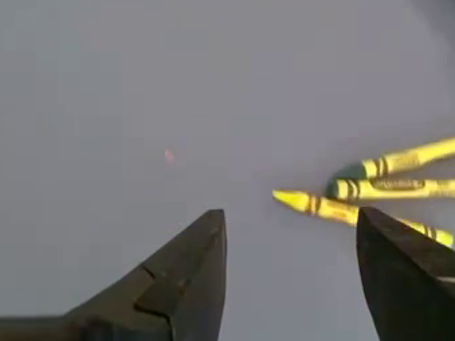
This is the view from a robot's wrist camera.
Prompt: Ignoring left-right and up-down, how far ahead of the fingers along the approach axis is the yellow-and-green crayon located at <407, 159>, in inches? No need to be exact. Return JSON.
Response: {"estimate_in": 4}

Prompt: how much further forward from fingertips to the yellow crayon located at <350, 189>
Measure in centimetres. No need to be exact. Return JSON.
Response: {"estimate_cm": 9}

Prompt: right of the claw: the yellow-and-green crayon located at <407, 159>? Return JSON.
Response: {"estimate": true}

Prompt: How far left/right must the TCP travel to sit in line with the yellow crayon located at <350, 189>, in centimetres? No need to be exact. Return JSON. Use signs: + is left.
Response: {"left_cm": -4}

